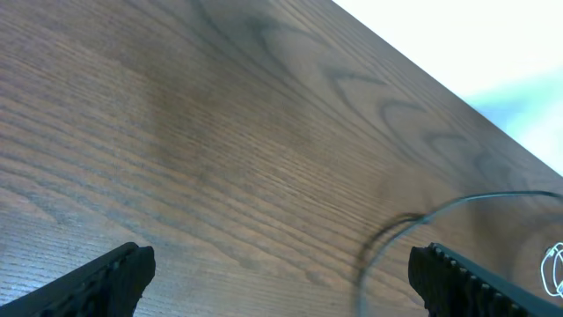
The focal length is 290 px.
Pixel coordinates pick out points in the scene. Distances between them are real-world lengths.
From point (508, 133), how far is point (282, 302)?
1.809 ft

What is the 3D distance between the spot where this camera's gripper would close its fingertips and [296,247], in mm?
234

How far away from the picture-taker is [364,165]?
37.8cm

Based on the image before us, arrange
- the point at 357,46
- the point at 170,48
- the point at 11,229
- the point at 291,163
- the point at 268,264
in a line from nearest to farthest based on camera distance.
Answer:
the point at 11,229 < the point at 170,48 < the point at 268,264 < the point at 291,163 < the point at 357,46

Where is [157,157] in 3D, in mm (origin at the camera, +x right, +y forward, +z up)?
(-115, 261, 1)

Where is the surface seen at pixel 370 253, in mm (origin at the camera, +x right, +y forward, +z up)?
(112, 368, -122)

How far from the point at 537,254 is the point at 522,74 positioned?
391 millimetres

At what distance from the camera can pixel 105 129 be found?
0.244m

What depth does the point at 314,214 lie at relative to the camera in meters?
0.334

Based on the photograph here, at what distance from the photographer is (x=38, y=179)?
0.720 feet

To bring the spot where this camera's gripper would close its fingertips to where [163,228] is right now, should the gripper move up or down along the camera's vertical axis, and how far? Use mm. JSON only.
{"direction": "down", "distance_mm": 29}

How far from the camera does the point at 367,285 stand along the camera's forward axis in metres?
0.360

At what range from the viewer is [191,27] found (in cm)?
28.8

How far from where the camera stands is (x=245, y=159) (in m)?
0.301

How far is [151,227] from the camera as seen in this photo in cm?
25.3

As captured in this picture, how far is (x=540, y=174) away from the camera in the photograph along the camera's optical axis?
2.005 feet

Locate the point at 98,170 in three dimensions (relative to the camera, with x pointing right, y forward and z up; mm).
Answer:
(-156, 239, -10)

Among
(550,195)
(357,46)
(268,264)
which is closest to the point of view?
(268,264)

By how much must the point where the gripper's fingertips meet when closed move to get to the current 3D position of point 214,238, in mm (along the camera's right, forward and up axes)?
(-66, 182, -43)

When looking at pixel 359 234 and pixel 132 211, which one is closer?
pixel 132 211

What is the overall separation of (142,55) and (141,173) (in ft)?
0.360

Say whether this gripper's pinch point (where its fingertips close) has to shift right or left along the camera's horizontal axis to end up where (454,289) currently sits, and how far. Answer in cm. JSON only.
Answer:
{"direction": "right", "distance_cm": 4.9}

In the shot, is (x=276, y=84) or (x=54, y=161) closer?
(x=54, y=161)

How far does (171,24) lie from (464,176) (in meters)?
0.493

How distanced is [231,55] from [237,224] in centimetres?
17.8

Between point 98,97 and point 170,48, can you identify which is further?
point 170,48

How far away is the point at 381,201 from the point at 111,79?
1.112ft
